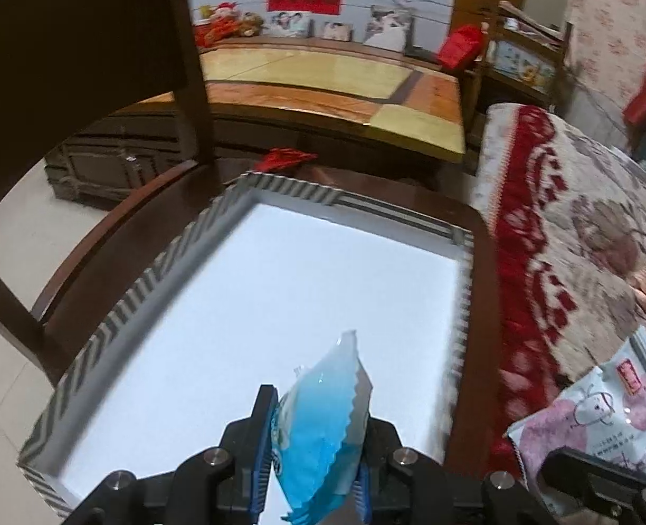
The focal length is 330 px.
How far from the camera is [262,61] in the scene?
2.764 ft

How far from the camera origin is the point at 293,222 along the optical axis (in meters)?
0.317

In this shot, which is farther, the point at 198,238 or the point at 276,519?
the point at 198,238

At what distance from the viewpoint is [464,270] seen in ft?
0.801

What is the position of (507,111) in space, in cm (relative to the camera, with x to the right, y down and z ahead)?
(39.7, -34.4, 56.9)

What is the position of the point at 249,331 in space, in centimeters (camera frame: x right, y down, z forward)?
(-5.3, 4.9, 22.6)

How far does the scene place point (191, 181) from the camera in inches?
14.81

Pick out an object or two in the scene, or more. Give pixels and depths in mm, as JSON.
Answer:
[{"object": "dark wooden chair seat", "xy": [485, 244], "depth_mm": 325}, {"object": "white box", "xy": [144, 290], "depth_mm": 217}, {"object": "long wooden cabinet", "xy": [339, 84], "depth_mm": 666}]

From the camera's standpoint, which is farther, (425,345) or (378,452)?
(425,345)

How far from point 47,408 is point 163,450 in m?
0.087

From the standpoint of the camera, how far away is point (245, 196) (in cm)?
32.2

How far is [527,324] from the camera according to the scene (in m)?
0.273

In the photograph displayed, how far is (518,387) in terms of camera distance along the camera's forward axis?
0.718 feet

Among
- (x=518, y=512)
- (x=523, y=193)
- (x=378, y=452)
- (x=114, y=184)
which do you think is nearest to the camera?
(x=518, y=512)

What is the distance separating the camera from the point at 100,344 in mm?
181

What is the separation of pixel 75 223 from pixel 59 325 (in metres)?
1.028

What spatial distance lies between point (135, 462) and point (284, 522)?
0.099 m

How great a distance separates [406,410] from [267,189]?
245 millimetres
